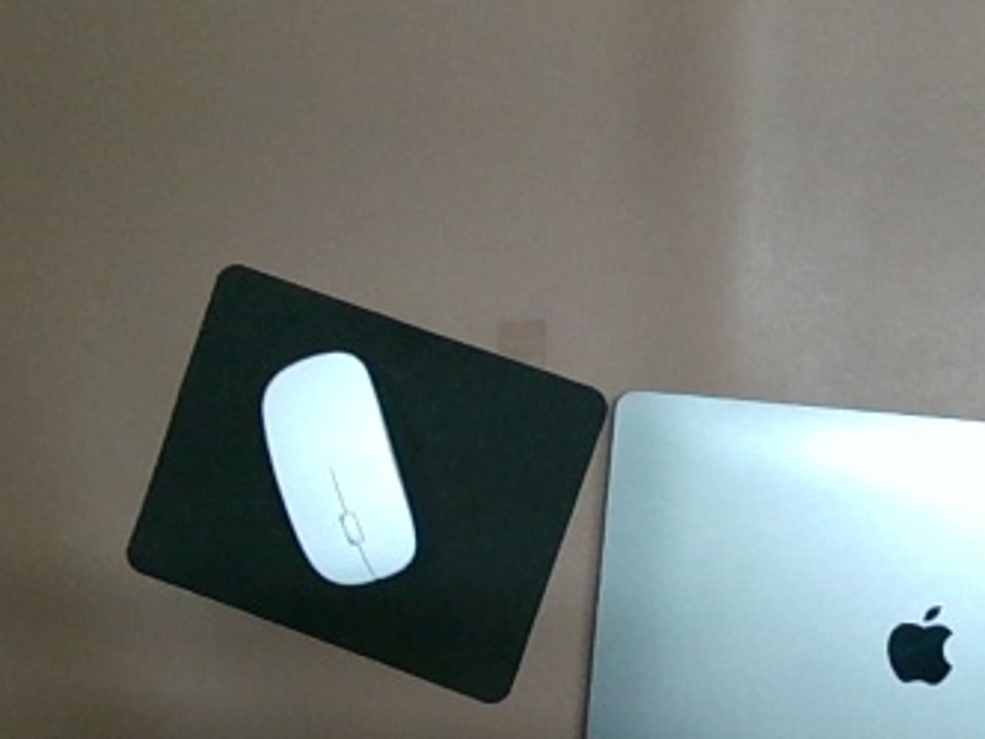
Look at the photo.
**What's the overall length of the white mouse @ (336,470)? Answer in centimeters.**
11.1 centimeters.

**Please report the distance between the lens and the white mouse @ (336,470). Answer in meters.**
0.545 meters.

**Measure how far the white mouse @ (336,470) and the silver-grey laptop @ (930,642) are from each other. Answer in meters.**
0.291 meters.

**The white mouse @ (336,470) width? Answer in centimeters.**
5.5 centimeters.

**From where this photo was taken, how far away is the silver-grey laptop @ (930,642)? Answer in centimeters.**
53.7 centimeters.

